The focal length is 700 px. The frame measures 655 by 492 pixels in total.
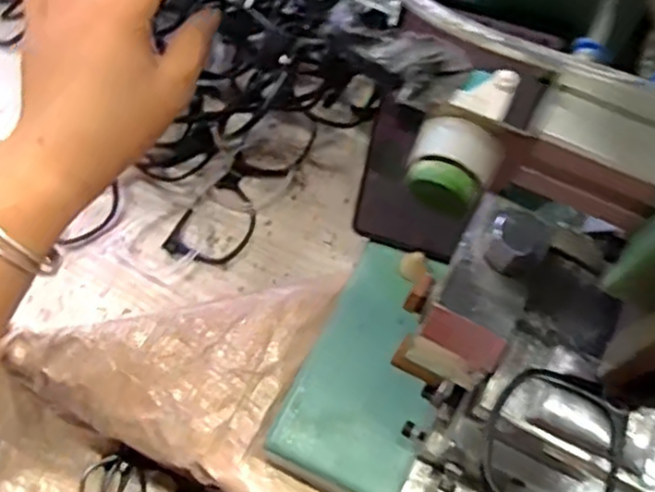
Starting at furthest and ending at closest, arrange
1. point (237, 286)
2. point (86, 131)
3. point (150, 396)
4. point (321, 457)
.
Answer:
point (237, 286)
point (150, 396)
point (321, 457)
point (86, 131)

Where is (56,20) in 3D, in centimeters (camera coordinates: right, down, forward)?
(-12.1, -10.1, 31.4)

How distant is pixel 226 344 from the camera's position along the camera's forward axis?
41.9cm

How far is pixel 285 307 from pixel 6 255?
17.1 cm

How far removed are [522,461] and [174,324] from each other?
21.6cm

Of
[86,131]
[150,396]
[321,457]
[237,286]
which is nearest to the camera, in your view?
[86,131]

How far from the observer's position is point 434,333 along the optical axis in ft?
0.84

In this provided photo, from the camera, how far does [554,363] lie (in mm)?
247

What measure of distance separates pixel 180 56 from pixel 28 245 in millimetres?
113

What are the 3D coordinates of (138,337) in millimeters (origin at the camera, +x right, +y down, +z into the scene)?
(-112, 54, 414)

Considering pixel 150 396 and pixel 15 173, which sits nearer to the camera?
pixel 15 173

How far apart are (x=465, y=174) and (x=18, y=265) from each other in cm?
22.4

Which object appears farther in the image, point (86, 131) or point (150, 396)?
point (150, 396)

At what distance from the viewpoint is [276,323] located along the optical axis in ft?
1.40

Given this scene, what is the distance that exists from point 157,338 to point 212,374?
0.131 ft

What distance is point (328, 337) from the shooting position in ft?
1.30

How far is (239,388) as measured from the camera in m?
0.41

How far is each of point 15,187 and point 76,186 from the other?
26mm

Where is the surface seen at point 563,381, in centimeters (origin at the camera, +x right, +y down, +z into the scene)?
(8.2, 4.7, 24.2)

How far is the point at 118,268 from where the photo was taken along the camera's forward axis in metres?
0.45

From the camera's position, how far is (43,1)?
0.32 meters

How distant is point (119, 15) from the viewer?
310mm

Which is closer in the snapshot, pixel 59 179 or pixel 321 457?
pixel 59 179
